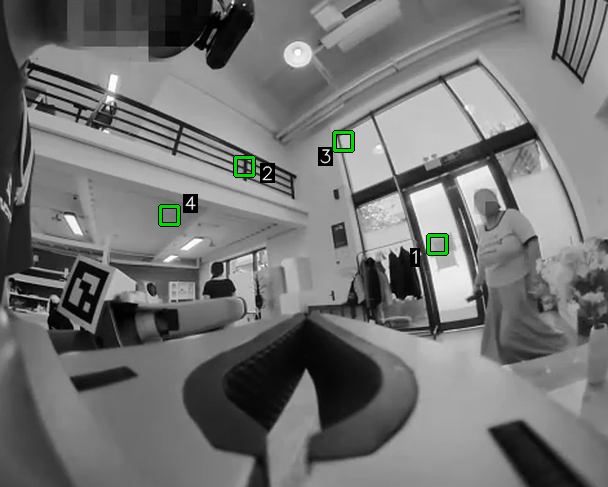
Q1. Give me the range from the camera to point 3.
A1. Approximately 3.92m.

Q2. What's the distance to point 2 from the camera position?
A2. Maybe 3.28m.

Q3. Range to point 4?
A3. About 3.29m from the camera.

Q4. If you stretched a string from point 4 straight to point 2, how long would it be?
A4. It comes to 1.73m.

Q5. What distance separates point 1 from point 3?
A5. ~2.90m

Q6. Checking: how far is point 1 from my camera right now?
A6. 2.68m, roughly.

